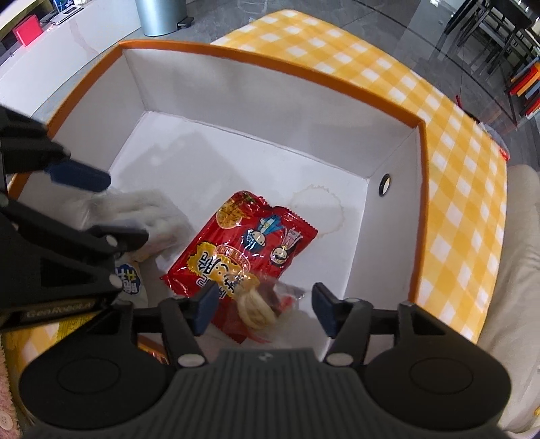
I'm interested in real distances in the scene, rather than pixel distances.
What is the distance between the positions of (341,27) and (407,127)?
1.408 meters

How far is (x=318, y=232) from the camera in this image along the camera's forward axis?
0.245m

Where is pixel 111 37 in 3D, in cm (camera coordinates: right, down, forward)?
(-79.6, -97.3, 82.2)

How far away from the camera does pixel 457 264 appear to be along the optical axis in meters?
0.253

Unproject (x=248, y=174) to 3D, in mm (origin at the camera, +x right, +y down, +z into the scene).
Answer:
(-19, -56, 256)

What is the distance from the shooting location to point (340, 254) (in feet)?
0.791

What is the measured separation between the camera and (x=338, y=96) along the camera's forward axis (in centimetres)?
17.8

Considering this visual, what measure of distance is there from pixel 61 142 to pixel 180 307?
19.0 centimetres

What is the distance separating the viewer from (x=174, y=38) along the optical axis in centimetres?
88.5

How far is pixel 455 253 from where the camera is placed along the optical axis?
0.257 meters

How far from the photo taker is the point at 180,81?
20.9 cm

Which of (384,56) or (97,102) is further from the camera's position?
(384,56)

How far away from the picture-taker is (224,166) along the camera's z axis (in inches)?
10.09

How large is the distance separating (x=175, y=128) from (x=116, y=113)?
0.074 m

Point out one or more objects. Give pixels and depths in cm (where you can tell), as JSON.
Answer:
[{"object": "grey bin", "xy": [162, 15]}, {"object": "red snack packet", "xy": [243, 239], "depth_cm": 20.6}]

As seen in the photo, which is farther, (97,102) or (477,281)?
(477,281)

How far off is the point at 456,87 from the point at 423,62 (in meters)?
0.265

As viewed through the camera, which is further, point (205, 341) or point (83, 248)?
point (205, 341)
